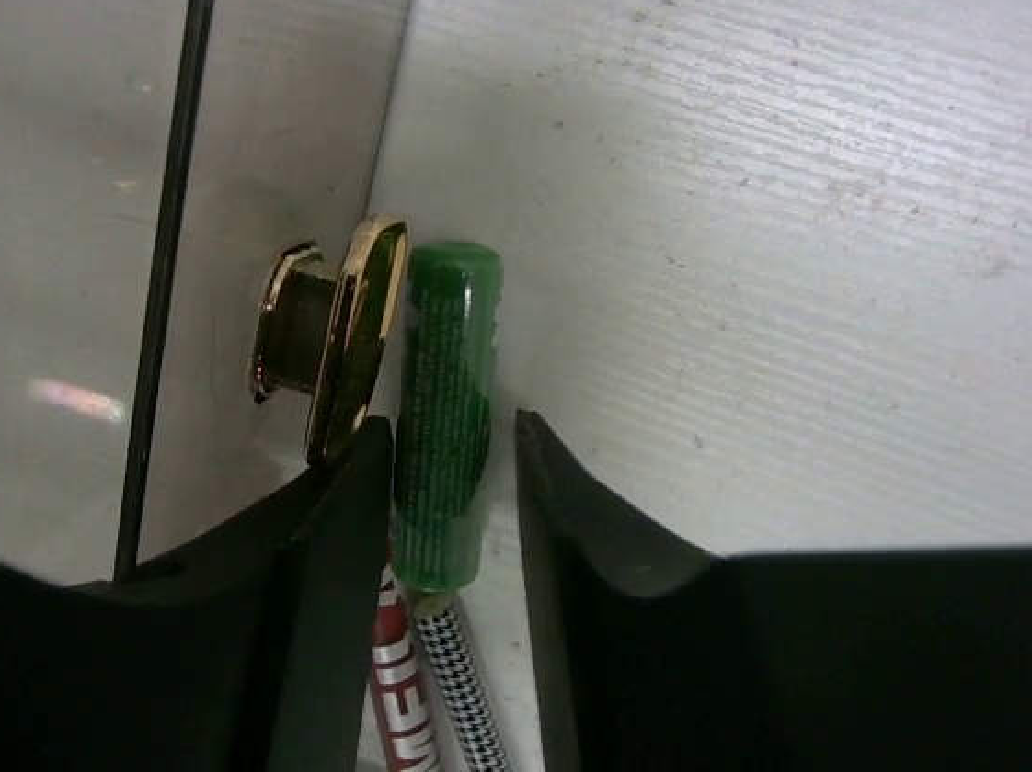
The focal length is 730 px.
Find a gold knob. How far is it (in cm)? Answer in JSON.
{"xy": [328, 350], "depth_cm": 10.6}
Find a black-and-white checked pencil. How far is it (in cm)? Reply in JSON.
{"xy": [471, 717], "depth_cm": 16.7}
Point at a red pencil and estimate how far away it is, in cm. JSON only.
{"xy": [398, 708], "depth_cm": 16.2}
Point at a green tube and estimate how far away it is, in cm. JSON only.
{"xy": [444, 386], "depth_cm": 13.4}
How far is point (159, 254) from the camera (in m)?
0.154
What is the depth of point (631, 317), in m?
0.143
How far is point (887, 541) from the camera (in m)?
0.146
